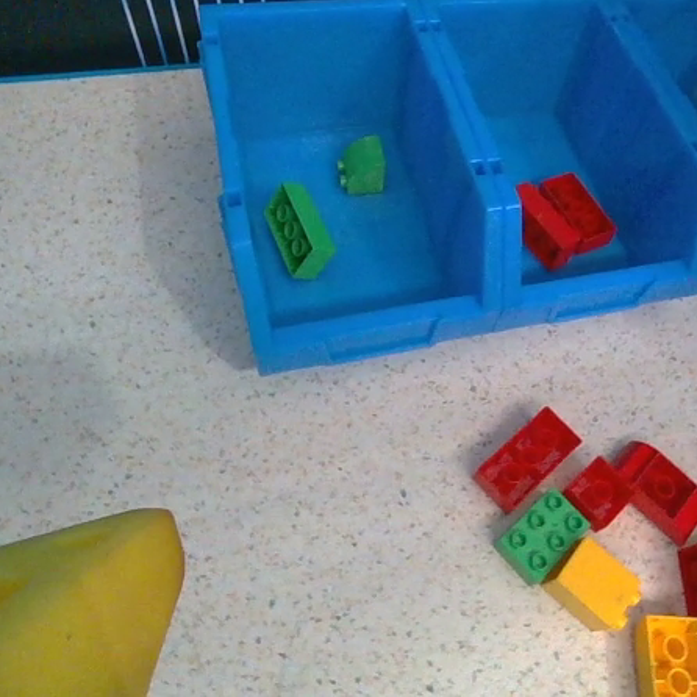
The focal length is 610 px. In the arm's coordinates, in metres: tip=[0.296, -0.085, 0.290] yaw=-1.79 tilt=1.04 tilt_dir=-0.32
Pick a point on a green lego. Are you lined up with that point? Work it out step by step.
Green lego: pixel (293, 219)
Spot straight below the gripper: (367, 652)
Error right in the picture ≈ -0.072 m
Error up in the picture ≈ 0.267 m
Picture right, in the arm's axes = (cos(yaw), sin(yaw)) = (cos(-1.79), sin(-1.79)) = (-0.217, -0.976)
Picture up, in the arm's axes = (-sin(yaw), cos(yaw)) = (0.976, -0.217)
Move = error right × picture right + error up × picture up = -0.072 × (-0.217, -0.976) + 0.267 × (0.976, -0.217) = (0.276, 0.012) m
Goal = tip + move = (0.296, -0.085) + (0.276, 0.012) = (0.572, -0.073) m
Distance to move = √(0.276² + 0.012²) = 0.276 m
Lined up (within 0.02 m)? 0.276 ≥ 0.02, so no
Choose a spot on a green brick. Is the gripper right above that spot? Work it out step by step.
Green brick: pixel (363, 166)
Spot straight below the gripper: (367, 652)
Error right in the picture ≈ -0.027 m
Error up in the picture ≈ 0.323 m
Picture right, in the arm's axes = (cos(yaw), sin(yaw)) = (cos(-1.79), sin(-1.79)) = (-0.217, -0.976)
Picture up, in the arm's axes = (-sin(yaw), cos(yaw)) = (0.976, -0.217)
Move = error right × picture right + error up × picture up = -0.027 × (-0.217, -0.976) + 0.323 × (0.976, -0.217) = (0.321, -0.044) m
Goal = tip + move = (0.296, -0.085) + (0.321, -0.044) = (0.617, -0.129) m
Distance to move = √(0.321² + (-0.044)²) = 0.324 m
Lined up (within 0.02 m)? 0.324 ≥ 0.02, so no
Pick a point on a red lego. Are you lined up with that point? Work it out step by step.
Red lego: pixel (519, 466)
Spot straight below the gripper: (367, 652)
Error right in the picture ≈ 0.085 m
Error up in the picture ≈ 0.101 m
Picture right, in the arm's axes = (cos(yaw), sin(yaw)) = (cos(-1.79), sin(-1.79)) = (-0.217, -0.976)
Picture up, in the arm's axes = (-sin(yaw), cos(yaw)) = (0.976, -0.217)
Move = error right × picture right + error up × picture up = 0.085 × (-0.217, -0.976) + 0.101 × (0.976, -0.217) = (0.080, -0.105) m
Goal = tip + move = (0.296, -0.085) + (0.080, -0.105) = (0.376, -0.190) m
Distance to move = √(0.080² + (-0.105)²) = 0.132 m
Lined up (within 0.02 m)? 0.132 ≥ 0.02, so no
